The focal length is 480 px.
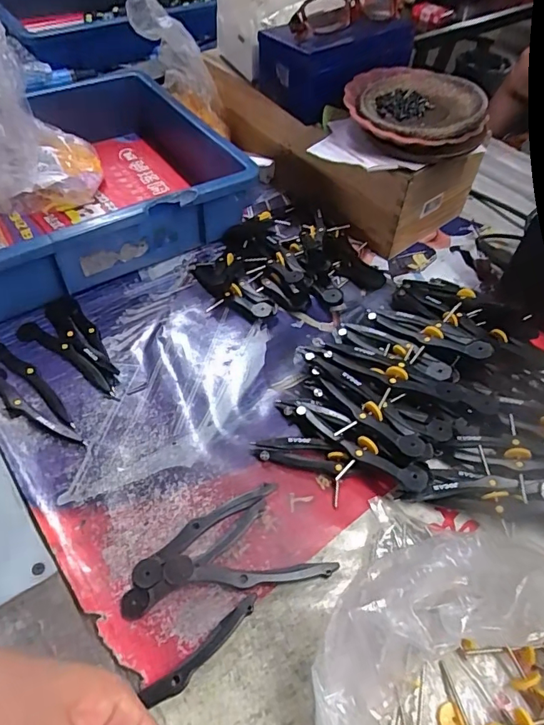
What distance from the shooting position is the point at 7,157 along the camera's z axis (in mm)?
508

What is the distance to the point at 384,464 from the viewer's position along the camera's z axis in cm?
35.0

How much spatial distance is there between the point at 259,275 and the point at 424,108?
8.84 inches

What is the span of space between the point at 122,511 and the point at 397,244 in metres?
0.366

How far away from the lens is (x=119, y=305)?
46.7 centimetres

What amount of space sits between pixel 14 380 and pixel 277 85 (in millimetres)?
387

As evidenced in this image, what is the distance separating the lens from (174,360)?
0.429m

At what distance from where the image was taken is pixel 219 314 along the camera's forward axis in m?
0.464

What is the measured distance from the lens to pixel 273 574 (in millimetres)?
317

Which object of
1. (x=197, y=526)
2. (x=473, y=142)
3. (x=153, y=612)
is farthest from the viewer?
(x=473, y=142)

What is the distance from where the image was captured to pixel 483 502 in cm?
34.1

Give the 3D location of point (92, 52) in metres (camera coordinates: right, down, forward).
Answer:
(-0.252, -0.435, 0.680)

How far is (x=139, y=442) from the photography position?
0.378 meters

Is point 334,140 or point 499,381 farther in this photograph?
point 334,140

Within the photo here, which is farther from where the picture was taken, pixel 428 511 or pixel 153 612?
pixel 428 511

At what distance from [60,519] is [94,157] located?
0.424m

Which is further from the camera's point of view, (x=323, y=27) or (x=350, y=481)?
(x=323, y=27)

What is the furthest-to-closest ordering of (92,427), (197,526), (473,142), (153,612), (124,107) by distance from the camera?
(124,107)
(473,142)
(92,427)
(197,526)
(153,612)

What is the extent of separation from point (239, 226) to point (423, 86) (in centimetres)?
22.7

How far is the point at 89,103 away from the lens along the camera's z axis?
23.41 inches

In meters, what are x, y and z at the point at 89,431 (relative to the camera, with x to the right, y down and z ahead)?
(-0.143, 0.054, 0.380)

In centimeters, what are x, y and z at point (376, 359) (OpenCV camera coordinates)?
(8.4, -0.2, 39.2)

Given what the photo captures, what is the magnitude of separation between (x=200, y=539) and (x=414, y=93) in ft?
1.475
